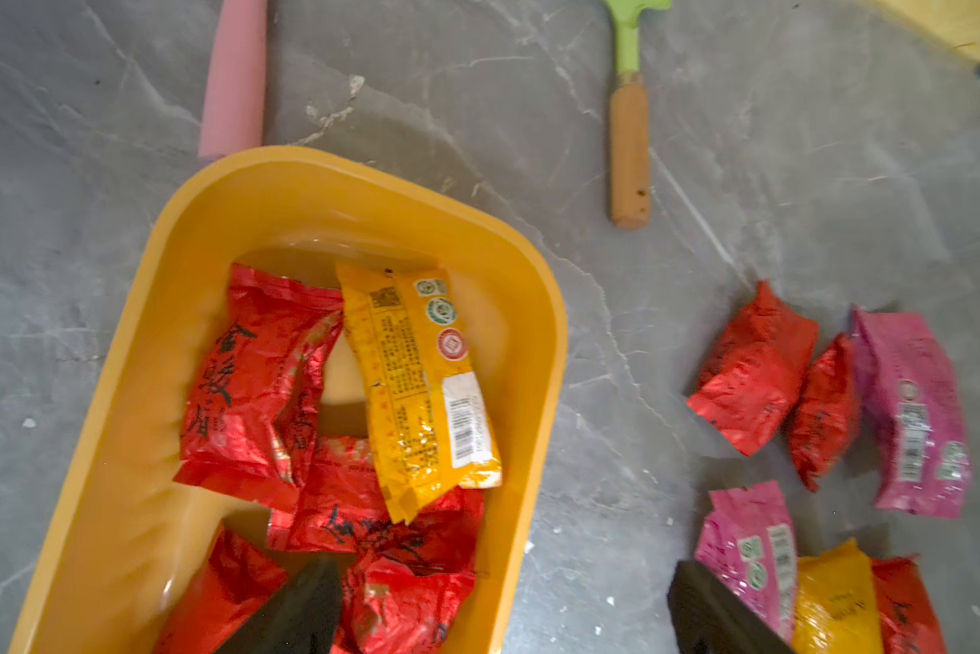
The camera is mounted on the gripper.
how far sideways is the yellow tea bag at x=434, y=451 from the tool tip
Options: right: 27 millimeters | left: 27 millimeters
left: 27 millimeters
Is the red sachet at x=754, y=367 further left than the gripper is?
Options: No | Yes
No
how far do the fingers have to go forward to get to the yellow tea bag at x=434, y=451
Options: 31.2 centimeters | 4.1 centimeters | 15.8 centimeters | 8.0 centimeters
8.0 centimeters
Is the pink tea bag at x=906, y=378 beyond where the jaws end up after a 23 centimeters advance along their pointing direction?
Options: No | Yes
No
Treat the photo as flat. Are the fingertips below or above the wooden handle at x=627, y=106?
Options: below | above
below
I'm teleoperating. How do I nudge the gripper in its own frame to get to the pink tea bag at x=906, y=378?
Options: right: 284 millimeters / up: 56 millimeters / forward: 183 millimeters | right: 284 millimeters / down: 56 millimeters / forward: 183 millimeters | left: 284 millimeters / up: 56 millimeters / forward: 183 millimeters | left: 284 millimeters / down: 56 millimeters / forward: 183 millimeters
right: 284 millimeters / down: 56 millimeters / forward: 183 millimeters
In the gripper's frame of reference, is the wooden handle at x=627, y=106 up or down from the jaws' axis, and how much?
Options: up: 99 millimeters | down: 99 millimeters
up: 99 millimeters
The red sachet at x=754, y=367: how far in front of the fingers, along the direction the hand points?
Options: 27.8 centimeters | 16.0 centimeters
16.0 centimeters
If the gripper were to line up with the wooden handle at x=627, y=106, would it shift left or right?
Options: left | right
right
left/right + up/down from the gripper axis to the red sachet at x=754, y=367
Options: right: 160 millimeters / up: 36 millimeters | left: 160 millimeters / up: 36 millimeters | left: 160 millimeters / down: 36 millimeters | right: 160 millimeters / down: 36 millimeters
right: 160 millimeters / down: 36 millimeters
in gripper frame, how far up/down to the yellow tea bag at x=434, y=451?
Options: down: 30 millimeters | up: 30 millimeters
down: 30 millimeters
